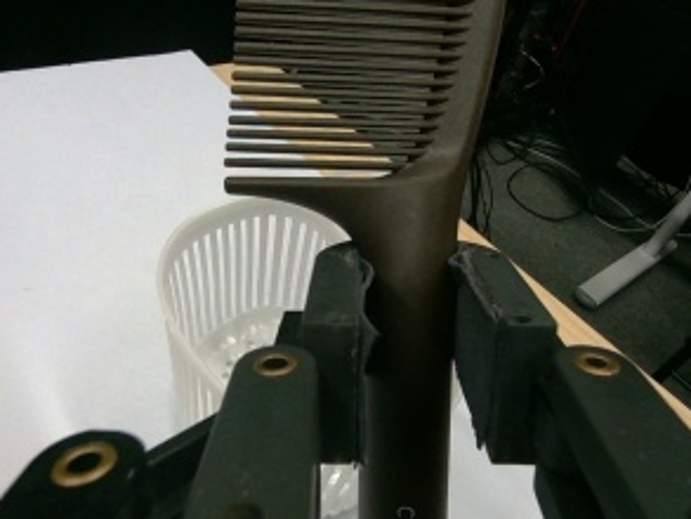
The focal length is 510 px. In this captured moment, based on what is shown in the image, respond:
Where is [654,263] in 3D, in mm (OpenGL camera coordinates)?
(914, -10, -1476)

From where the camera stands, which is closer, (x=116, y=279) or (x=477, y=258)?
(x=477, y=258)

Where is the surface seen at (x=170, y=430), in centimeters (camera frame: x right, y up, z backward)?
(-8.7, -8.6, -26.1)

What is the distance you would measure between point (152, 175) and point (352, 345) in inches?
14.20

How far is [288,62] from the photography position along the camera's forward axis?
0.095 meters

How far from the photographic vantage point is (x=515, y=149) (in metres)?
1.847

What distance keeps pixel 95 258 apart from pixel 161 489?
29.8 centimetres

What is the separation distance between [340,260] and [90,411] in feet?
0.729

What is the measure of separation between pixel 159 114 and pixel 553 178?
158.4 centimetres

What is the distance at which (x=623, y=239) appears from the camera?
1577 mm

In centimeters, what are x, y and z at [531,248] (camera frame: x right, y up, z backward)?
(54.4, 3.1, -147.5)

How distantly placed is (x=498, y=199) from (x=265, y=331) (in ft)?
4.722

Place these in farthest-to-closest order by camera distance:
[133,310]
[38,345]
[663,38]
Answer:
1. [663,38]
2. [133,310]
3. [38,345]

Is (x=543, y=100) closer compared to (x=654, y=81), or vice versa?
(x=654, y=81)

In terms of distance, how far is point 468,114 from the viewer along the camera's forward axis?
9.6cm

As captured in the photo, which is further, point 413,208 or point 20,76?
point 20,76

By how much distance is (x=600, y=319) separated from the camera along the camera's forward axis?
130.2cm

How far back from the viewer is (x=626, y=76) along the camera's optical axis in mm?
1460

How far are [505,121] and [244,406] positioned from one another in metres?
1.968

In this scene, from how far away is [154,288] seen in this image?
0.321m

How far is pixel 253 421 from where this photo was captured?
60 mm

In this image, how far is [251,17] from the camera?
94mm

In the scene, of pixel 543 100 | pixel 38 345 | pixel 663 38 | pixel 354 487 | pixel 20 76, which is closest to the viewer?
pixel 354 487
